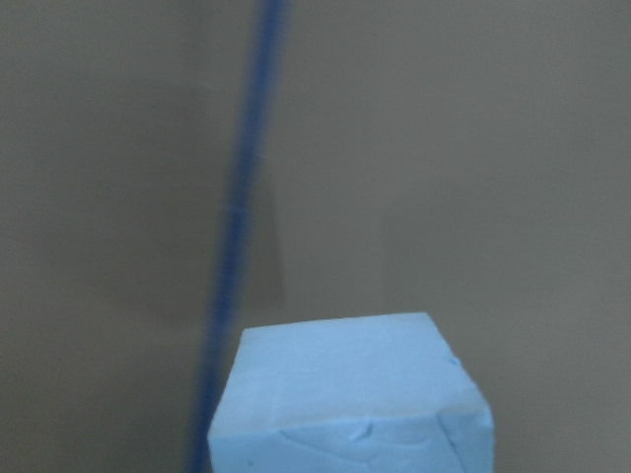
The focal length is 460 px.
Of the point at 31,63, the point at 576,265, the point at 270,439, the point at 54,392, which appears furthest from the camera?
the point at 576,265

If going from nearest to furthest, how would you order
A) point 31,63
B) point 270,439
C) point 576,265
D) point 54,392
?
point 270,439, point 31,63, point 54,392, point 576,265

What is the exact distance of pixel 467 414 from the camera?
0.12m

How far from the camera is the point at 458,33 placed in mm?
224

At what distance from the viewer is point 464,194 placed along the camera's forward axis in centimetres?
24.0

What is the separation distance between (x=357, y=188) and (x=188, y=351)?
0.12 metres

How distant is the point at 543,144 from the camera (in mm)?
241

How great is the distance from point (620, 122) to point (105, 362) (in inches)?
11.68

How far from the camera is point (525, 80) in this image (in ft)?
0.77

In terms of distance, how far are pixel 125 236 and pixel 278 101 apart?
0.319 feet

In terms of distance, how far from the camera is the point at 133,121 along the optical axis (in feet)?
0.69

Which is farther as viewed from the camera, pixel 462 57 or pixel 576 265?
pixel 576 265

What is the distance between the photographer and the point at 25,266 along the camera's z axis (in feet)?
0.70

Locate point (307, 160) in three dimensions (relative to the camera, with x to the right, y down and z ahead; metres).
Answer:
(-0.004, -0.038, 0.224)

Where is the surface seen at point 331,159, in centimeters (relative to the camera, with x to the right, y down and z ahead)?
(0.8, -3.9, 22.6)

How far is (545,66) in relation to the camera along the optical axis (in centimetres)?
23.4

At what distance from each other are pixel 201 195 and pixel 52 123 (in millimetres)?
72

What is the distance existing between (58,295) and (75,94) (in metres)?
0.09

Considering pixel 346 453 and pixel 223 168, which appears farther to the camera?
pixel 223 168

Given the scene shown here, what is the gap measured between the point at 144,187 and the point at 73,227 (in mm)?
38

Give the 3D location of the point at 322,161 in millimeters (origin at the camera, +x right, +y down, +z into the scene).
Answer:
(4, -38, 225)

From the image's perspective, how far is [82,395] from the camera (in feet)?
0.75

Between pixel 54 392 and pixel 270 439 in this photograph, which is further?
pixel 54 392
